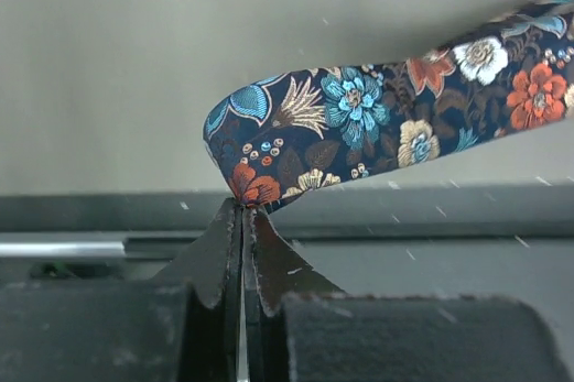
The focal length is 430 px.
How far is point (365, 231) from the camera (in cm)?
30.6
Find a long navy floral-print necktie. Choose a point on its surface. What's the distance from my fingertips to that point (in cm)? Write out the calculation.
Where the fingertips would meet: pixel (243, 208), depth ≈ 14.9 cm
Long navy floral-print necktie: pixel (292, 134), depth ≈ 15.8 cm
Ahead = object depth - fingertip depth = 15.8 - 14.9 = 0.9 cm
Right of the fingertips ≈ 1.8 cm
Down from the fingertips ≈ -2.6 cm
Straight-line distance = √(ahead² + right² + down²) = √(0.9² + 1.8² + (-2.6)²) = 3.3 cm
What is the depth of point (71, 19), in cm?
28.4
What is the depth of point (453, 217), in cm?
29.9
